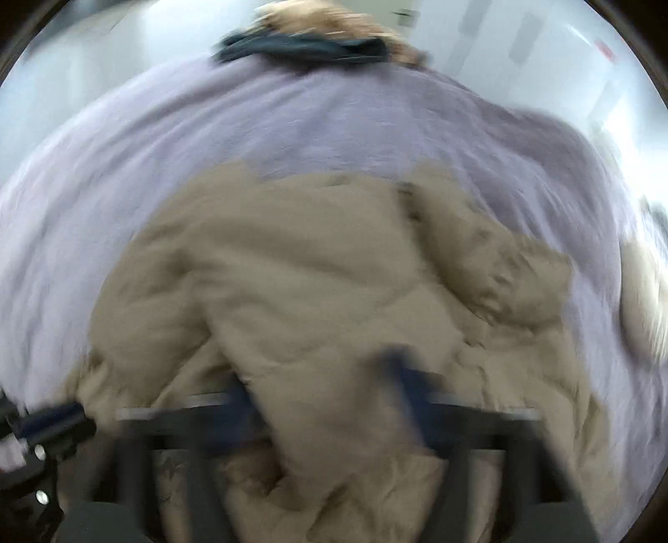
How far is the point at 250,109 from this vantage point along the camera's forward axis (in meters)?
0.285

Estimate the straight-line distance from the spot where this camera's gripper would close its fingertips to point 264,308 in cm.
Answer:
4.3

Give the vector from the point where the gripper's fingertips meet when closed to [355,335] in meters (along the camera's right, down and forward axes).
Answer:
(0.015, -0.009, 0.010)

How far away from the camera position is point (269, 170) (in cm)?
23.4

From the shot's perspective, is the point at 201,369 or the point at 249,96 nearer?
the point at 201,369

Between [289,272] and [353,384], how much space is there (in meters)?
0.073

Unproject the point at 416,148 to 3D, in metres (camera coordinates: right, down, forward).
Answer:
(0.138, -0.211, 0.337)

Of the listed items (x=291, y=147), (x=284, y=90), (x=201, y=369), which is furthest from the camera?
(x=284, y=90)

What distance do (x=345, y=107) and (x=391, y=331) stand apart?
36.6 cm

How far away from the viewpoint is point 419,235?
209 mm

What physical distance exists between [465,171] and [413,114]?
0.550ft

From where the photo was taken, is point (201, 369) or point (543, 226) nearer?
point (201, 369)

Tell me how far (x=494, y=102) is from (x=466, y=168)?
0.359m

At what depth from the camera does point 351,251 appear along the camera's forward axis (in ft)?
0.532

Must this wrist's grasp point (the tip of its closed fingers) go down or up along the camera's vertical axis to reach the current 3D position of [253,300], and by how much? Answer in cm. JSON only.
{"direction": "up", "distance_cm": 2.9}

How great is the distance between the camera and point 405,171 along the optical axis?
293 mm

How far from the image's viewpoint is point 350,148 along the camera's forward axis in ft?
0.932

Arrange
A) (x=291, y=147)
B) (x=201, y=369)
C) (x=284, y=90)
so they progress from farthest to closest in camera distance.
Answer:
(x=284, y=90) > (x=291, y=147) > (x=201, y=369)

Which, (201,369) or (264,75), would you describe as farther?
(264,75)

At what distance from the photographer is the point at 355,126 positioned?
12.38 inches

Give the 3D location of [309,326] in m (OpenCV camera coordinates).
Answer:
(-0.009, 0.021, 0.136)

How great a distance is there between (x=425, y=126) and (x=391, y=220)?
36.2 cm

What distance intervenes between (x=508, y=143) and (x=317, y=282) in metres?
0.602

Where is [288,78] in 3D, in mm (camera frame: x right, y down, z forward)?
(-74, -402, 371)

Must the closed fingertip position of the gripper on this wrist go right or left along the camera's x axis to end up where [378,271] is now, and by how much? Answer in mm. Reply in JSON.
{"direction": "right", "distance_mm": 32}

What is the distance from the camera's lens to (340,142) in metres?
0.285

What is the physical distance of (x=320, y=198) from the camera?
0.582 feet
